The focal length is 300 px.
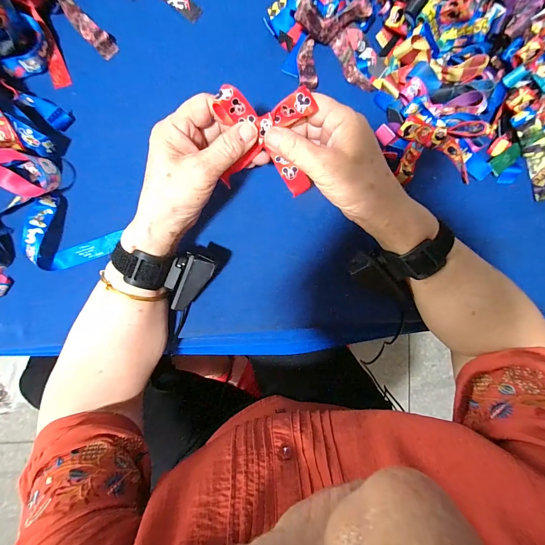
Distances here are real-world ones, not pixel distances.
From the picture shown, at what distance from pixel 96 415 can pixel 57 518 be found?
9.0cm

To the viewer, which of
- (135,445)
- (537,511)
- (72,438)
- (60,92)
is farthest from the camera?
(60,92)

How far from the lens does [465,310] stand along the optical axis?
29.7 centimetres

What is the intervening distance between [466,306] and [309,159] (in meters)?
0.210

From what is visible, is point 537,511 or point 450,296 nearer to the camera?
point 537,511

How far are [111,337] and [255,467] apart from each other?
0.181 m

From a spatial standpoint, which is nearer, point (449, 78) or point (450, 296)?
point (450, 296)

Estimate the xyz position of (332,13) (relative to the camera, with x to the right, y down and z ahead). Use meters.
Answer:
(0.065, -0.279, 0.321)

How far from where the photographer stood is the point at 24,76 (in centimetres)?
32.6

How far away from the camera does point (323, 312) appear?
14.94 inches

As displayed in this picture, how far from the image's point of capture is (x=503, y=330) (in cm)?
29.5

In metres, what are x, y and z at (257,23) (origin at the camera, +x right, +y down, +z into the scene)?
(-0.017, -0.284, 0.341)

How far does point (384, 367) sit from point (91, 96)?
1.178 meters

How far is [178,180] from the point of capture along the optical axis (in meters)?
0.250

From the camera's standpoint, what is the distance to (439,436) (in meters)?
0.245

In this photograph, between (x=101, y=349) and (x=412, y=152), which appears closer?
(x=101, y=349)

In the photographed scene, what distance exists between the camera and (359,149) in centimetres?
24.8

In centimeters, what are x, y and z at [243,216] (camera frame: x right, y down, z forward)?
(-3.4, -6.5, 34.5)

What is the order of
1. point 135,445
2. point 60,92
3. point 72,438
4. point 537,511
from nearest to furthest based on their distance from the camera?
point 537,511 → point 72,438 → point 135,445 → point 60,92

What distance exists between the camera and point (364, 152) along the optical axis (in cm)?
24.9

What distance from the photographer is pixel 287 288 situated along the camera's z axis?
35.5 cm

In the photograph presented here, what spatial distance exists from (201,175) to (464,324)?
11.67 inches

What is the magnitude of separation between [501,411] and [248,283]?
269 mm
